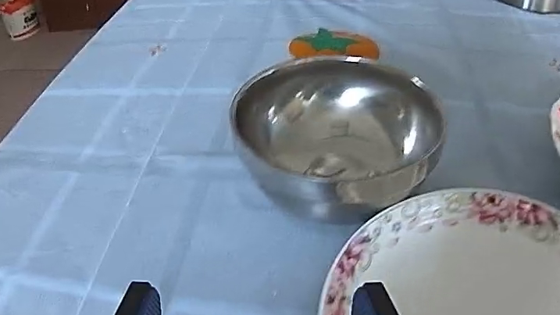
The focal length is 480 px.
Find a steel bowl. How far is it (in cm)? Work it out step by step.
Location: (336, 137)
Edges: (235, 138), (444, 138)
Size in the image = 444 - 235 = 209 px
Actual size ≈ 11.9 cm
Depth = focal length * actual size / size in the image = 480 * 11.9 / 209 = 27.3 cm
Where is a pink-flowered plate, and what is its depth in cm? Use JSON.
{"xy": [527, 302], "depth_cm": 22.6}
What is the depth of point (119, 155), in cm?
35.8
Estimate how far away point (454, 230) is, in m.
0.257
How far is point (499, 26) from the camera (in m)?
0.484
